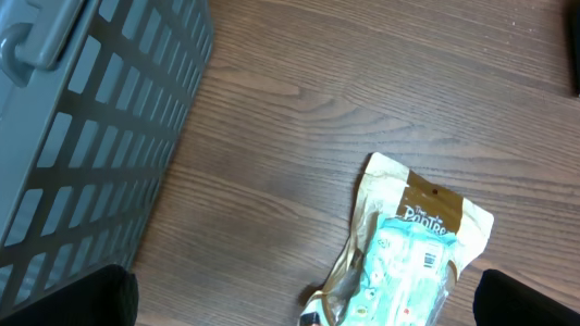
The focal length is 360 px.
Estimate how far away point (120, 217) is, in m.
0.286
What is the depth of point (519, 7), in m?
0.403
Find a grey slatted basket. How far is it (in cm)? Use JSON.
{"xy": [66, 124], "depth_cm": 16.8}
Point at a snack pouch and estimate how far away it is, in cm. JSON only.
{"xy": [420, 227], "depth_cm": 34.8}
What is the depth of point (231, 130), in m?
0.394
